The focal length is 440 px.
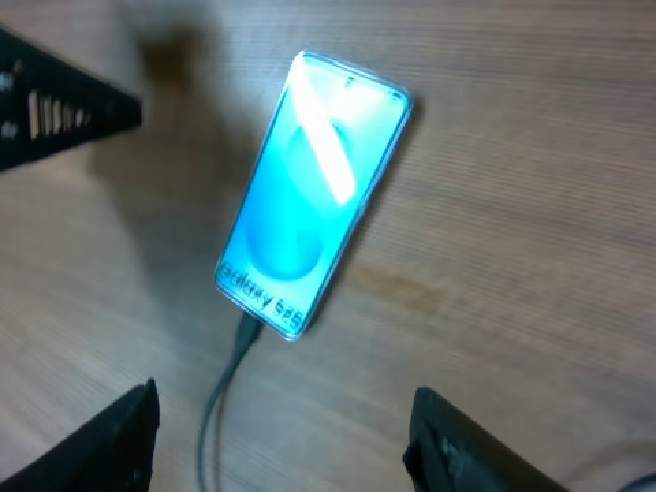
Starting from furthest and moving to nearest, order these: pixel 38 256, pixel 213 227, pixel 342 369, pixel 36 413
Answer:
1. pixel 36 413
2. pixel 38 256
3. pixel 213 227
4. pixel 342 369

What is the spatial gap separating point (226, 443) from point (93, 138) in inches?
8.36

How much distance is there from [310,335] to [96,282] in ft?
0.62

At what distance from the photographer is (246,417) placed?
286mm

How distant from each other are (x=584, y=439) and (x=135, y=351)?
28.3 centimetres

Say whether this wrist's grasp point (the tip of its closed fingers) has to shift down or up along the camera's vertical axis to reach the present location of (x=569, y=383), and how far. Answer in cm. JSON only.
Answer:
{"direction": "down", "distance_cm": 2.7}

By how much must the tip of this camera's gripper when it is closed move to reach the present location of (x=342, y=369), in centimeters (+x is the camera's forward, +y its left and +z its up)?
(16.0, -1.7, -3.6)

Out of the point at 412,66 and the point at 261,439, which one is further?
the point at 261,439

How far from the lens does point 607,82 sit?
0.627ft

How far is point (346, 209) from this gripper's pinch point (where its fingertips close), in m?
0.15

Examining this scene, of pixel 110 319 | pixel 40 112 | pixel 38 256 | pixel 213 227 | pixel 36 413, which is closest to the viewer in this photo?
pixel 40 112

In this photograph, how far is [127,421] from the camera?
0.243 feet

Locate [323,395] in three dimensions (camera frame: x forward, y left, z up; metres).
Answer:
(0.261, 0.004, -0.088)

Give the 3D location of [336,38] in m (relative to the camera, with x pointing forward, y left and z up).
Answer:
(0.234, -0.004, 0.109)

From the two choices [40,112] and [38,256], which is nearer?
[40,112]

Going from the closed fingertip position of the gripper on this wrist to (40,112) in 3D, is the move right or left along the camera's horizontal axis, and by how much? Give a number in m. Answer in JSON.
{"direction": "left", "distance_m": 0.125}

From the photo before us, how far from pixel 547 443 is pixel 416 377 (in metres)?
0.06

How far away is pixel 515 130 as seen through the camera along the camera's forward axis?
0.21 meters

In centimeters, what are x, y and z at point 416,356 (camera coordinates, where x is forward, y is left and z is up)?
(23.6, -4.5, -5.7)

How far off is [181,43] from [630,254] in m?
0.27

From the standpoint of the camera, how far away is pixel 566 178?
201 millimetres

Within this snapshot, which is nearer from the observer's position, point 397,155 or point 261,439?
point 397,155

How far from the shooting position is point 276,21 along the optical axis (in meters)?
0.25

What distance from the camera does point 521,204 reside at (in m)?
0.21

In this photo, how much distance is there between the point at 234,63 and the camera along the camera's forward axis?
261 mm

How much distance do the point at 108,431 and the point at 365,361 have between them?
192mm

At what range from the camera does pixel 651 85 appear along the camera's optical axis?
18.6cm
